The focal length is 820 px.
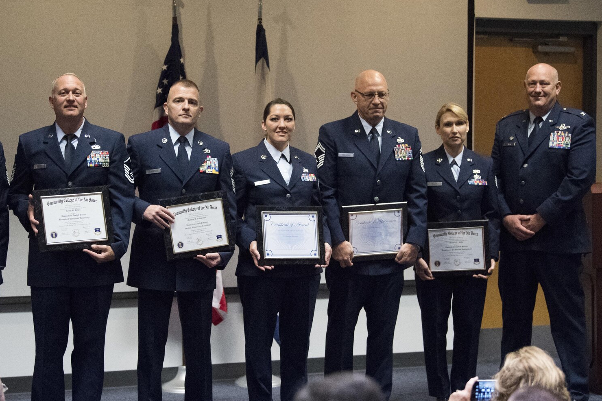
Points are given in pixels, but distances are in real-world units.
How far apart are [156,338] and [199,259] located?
0.46 metres

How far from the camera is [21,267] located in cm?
531

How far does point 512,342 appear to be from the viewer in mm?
4974

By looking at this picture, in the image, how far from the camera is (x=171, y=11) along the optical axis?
18.1ft

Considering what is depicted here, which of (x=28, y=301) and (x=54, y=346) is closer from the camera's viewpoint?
(x=54, y=346)

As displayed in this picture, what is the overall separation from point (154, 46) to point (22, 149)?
1720 millimetres

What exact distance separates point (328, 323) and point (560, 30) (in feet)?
11.2

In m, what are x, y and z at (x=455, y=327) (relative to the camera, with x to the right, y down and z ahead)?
(0.91, 0.75, 4.87)

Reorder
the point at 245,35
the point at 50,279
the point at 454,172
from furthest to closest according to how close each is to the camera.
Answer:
the point at 245,35 → the point at 454,172 → the point at 50,279

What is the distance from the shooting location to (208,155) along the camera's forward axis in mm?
4170

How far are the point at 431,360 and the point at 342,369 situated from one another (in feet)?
1.83

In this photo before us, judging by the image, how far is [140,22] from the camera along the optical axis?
5477 millimetres

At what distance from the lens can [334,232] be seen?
443 cm

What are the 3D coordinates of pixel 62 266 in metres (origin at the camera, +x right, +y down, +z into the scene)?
(-1.16, 0.32, 3.92)

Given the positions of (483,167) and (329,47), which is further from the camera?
(329,47)

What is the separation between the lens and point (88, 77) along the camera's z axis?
5.40 m

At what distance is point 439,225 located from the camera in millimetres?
4696

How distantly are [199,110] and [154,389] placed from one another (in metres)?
1.42

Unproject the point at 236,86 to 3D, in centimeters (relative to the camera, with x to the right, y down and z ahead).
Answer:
(-45, -79, 568)

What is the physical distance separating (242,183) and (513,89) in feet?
10.1

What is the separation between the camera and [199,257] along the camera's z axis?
13.2ft

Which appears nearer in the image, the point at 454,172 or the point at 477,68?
the point at 454,172

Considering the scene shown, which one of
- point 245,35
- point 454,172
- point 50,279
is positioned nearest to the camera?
point 50,279
